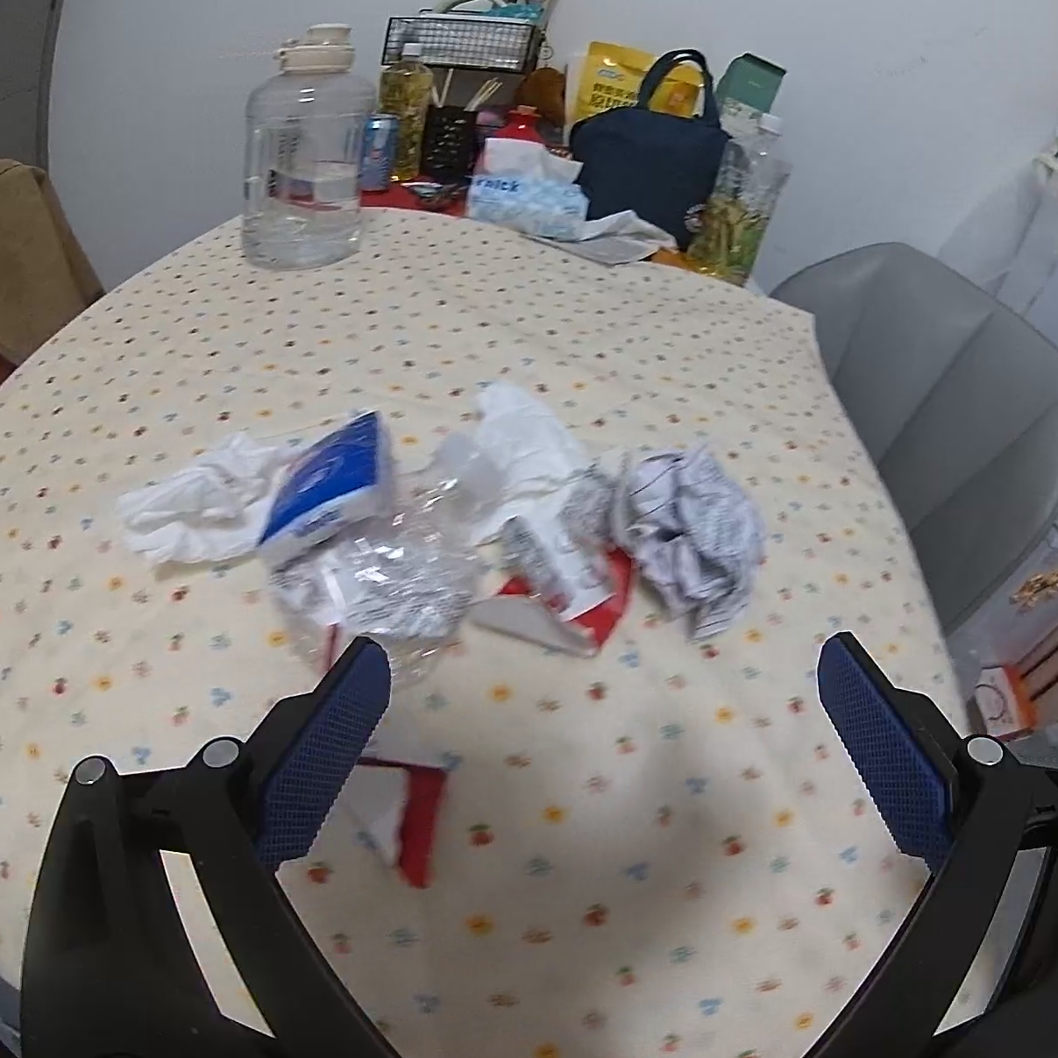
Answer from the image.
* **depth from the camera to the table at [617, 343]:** 41.5 centimeters
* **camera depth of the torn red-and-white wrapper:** 21.9 centimeters
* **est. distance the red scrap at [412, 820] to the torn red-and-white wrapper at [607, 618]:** 11.4 centimeters
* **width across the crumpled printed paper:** 7.8 centimeters
